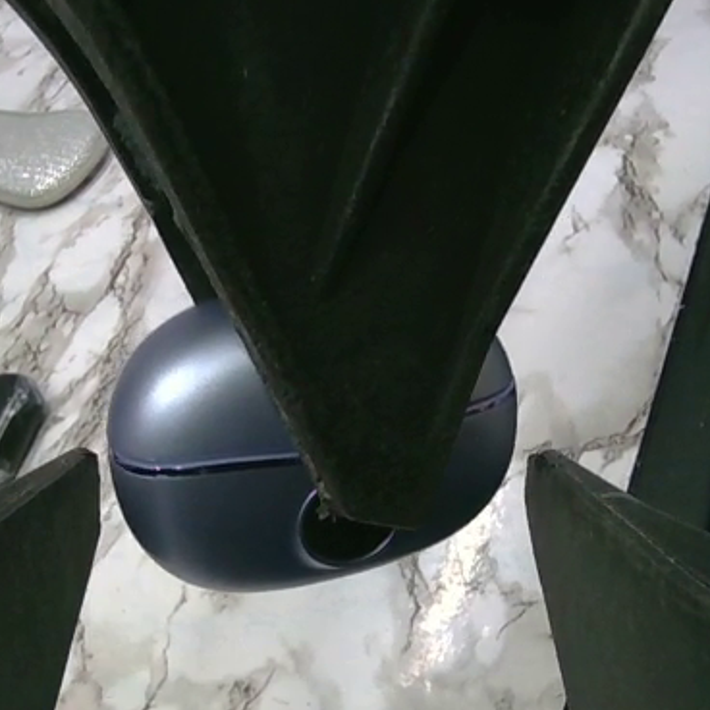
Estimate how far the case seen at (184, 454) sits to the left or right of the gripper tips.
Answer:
1.5 centimetres to the left
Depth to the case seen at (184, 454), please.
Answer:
~10.2 centimetres
